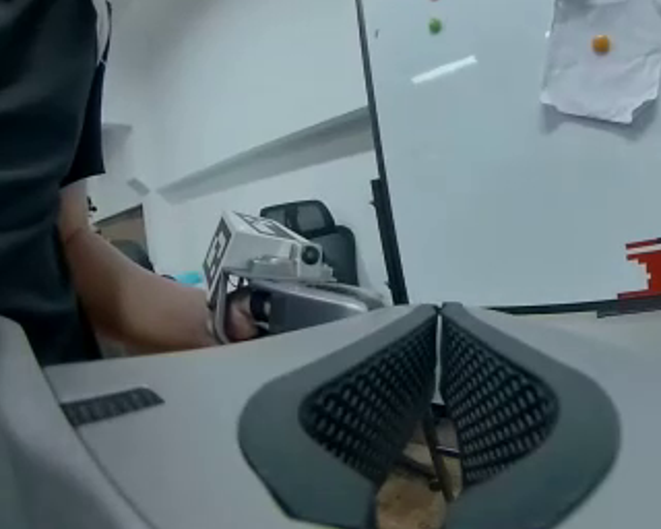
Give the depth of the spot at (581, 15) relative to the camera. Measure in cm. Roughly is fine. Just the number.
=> 30
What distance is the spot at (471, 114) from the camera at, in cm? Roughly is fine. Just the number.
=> 52
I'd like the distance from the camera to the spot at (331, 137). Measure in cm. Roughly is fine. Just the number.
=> 150
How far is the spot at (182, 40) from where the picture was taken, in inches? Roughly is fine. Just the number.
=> 98
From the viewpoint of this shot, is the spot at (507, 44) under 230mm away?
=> Nope.
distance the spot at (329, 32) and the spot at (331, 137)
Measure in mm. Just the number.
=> 527
